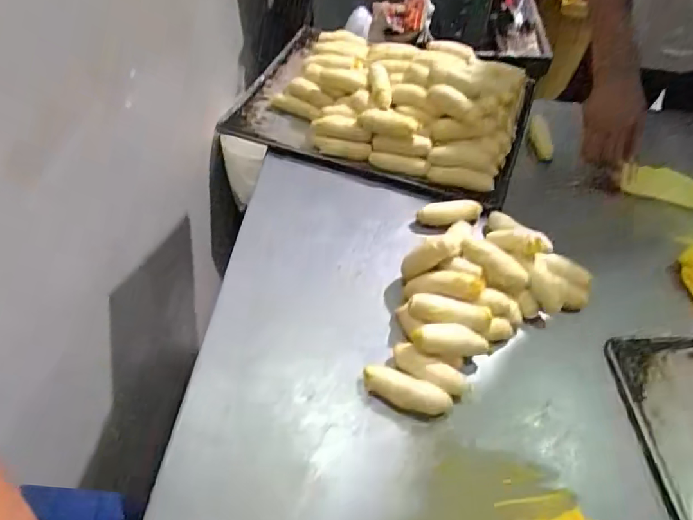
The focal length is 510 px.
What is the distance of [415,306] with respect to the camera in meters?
0.589

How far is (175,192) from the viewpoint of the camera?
1.117 metres

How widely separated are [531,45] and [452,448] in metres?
1.466

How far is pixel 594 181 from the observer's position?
0.769m

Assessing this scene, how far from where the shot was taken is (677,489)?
0.526m

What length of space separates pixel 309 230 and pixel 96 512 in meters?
0.417

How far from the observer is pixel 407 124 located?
2.446 feet

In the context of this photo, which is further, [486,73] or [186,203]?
[186,203]

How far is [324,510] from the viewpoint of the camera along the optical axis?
0.497 meters

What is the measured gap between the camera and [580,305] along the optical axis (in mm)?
631

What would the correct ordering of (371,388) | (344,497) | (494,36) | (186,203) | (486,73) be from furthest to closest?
1. (494,36)
2. (186,203)
3. (486,73)
4. (371,388)
5. (344,497)

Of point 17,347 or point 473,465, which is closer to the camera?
point 473,465

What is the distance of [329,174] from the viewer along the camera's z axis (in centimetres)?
79.5

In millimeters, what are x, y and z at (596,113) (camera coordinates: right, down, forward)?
(376, -219, 763)

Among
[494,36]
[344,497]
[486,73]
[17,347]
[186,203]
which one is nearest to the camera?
[344,497]

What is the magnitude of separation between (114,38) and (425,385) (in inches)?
38.09

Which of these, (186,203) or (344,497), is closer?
(344,497)

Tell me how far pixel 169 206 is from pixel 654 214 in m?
0.945

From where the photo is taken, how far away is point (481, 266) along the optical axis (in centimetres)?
59.3

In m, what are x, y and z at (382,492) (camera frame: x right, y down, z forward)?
(0.036, 0.233, 0.510)

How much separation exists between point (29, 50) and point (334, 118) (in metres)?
0.416

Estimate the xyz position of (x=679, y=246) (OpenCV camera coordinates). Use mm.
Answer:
(467, -19, 712)

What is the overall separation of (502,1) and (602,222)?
90.0 centimetres
